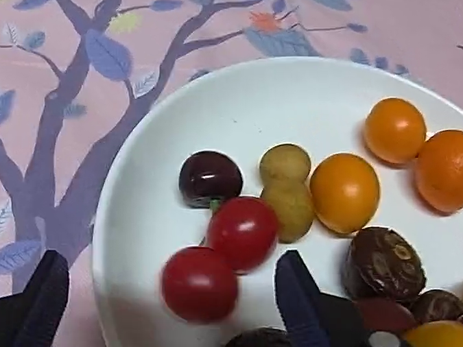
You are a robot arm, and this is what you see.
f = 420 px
The small round red tomato at pixel [197, 278] — how wide is it in reality, in centimeters?
Answer: 2.9 cm.
Of the two, the small tan round fruit at pixel [288, 197] and the small round red tomato at pixel [197, 278], which one is farther back?
Answer: The small tan round fruit.
From the camera, how far is the white oval ceramic plate, in centimeters?
Answer: 24.6 cm.
